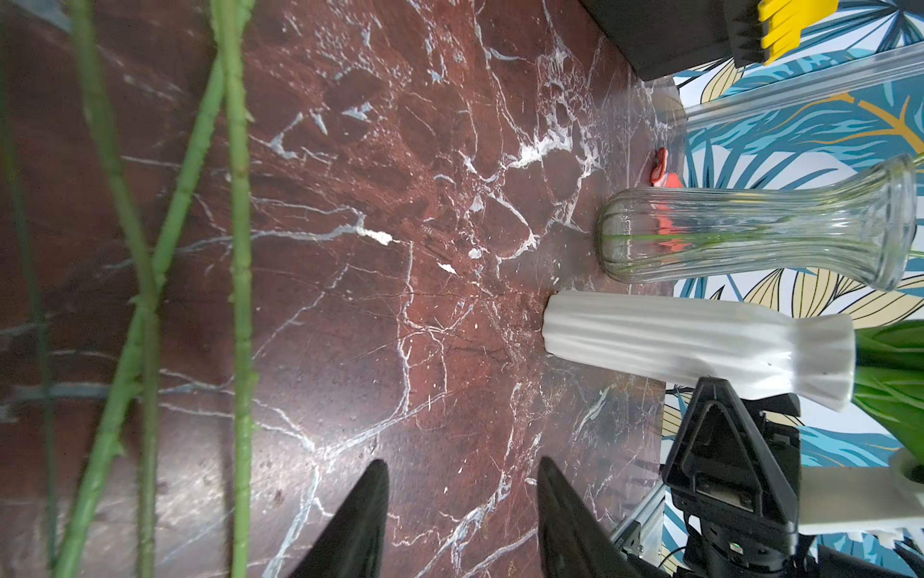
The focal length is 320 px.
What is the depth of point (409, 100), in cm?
18.0
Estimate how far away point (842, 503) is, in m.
0.20
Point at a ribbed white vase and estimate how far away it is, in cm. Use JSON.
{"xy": [672, 340], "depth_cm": 22.4}
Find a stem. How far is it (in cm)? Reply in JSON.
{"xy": [226, 22], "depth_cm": 11.4}
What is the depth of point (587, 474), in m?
0.39
